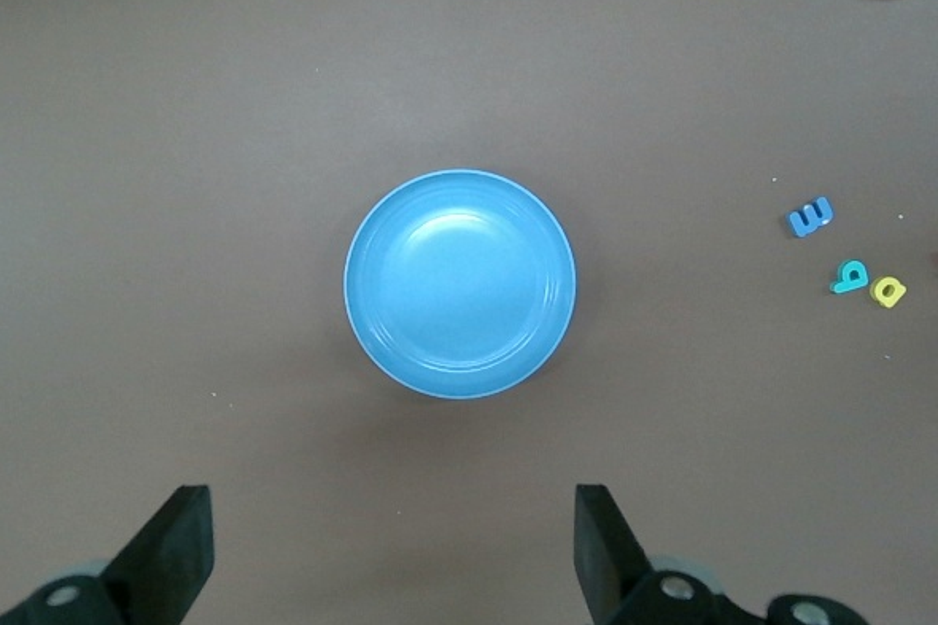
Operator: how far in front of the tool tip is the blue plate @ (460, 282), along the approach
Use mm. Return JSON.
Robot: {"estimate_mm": 383}
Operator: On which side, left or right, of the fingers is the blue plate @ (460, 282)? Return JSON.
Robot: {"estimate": "right"}
